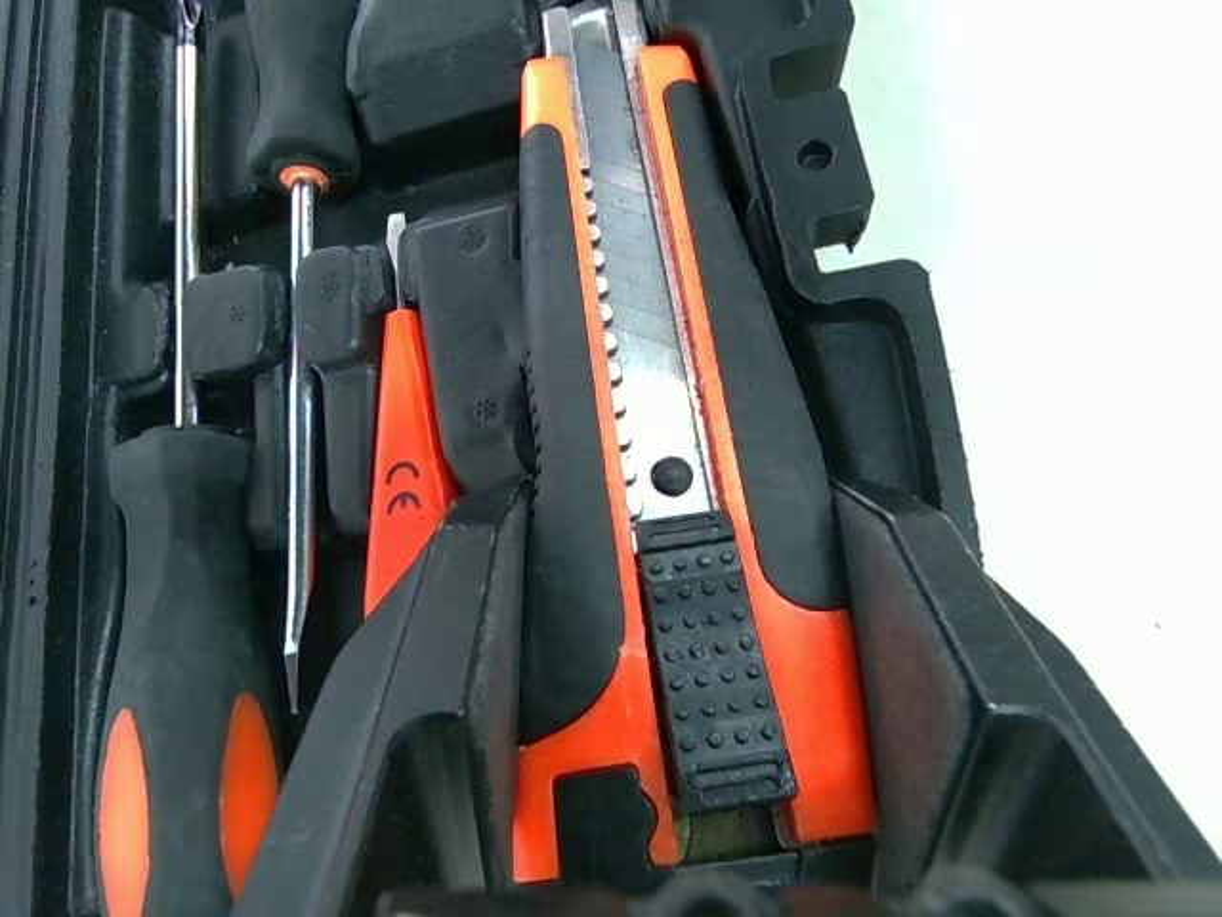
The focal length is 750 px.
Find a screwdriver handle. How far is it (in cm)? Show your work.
Pixel: (302, 128)
Opposite edges: (259, 95), (347, 94)
Size in the image = √((347 - 259)² + (95 - 94)²) = 88 px
Actual size ≈ 1.7 cm
Distance from the camera = focal length · actual size / size in the image = 750 · 1.7 / 88 = 14.5 cm
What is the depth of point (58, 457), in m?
0.127
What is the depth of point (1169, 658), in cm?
11.0
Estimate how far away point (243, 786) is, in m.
0.111
